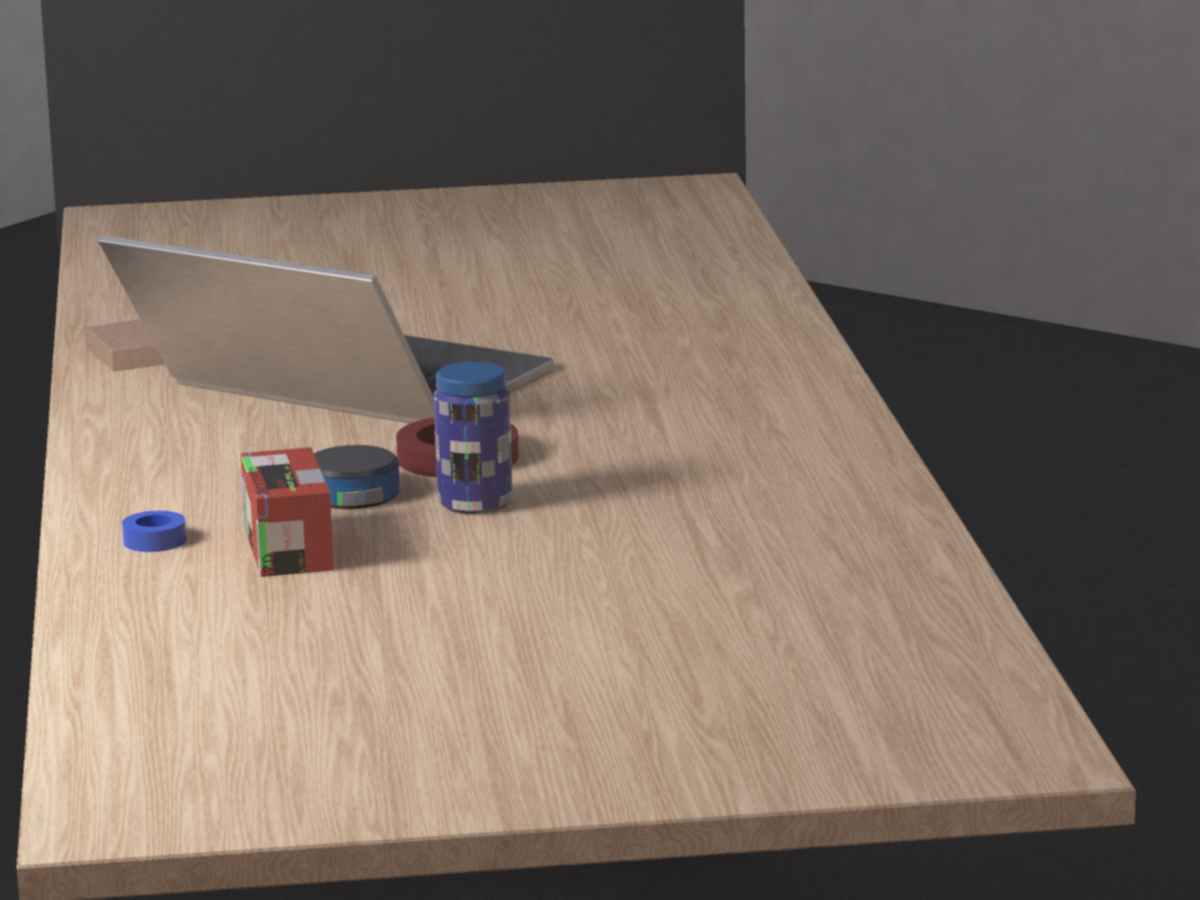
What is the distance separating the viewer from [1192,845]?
4.64m

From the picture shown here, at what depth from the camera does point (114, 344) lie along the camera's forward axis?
3672 millimetres

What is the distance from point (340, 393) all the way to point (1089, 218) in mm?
3458

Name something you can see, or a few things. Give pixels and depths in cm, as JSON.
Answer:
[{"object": "can", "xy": [359, 475], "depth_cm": 323.8}, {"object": "jar", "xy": [473, 438], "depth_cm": 320.1}]

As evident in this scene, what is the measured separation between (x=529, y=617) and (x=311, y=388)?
60.2cm

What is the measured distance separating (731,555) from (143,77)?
140.4 centimetres

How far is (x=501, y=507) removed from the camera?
323.6 cm

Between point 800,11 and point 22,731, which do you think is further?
point 800,11

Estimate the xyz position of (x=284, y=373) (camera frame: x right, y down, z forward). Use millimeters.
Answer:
(-303, -73, 3514)

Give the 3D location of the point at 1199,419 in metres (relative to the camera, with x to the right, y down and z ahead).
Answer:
(1.029, -0.052, 6.276)

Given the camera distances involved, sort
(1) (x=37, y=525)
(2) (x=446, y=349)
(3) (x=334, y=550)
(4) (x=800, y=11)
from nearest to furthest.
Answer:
(3) (x=334, y=550), (2) (x=446, y=349), (1) (x=37, y=525), (4) (x=800, y=11)

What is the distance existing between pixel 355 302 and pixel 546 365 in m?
0.31

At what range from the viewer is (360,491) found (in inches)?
127.62

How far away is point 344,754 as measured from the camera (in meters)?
2.73

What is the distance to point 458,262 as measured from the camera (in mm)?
4020

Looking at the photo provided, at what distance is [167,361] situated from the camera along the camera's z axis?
11.790 ft

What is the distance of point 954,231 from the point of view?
22.702 feet

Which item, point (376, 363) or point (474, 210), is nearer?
point (376, 363)
